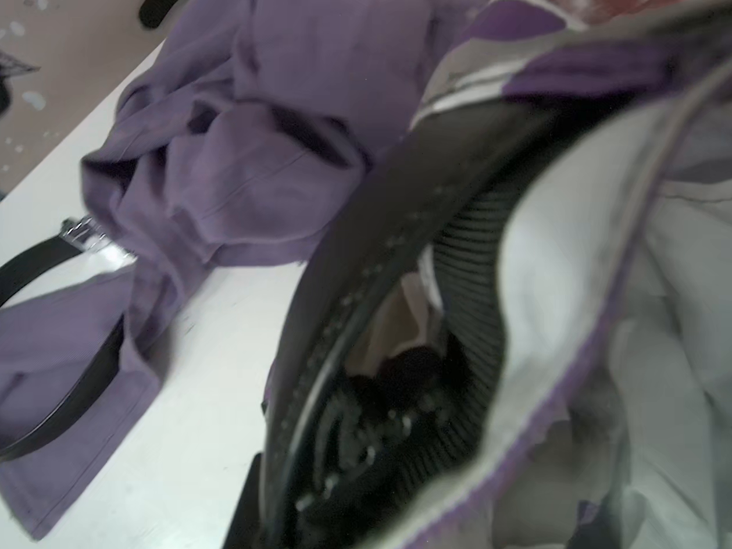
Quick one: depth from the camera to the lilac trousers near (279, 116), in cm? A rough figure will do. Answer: Approximately 29 cm
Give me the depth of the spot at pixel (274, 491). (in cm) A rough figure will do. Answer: Approximately 6 cm
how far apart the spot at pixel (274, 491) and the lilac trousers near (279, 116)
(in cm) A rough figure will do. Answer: Approximately 27 cm
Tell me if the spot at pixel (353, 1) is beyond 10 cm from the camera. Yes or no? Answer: Yes
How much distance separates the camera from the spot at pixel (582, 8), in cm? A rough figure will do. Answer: Approximately 36 cm
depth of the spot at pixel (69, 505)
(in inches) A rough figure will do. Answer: Approximately 11 in
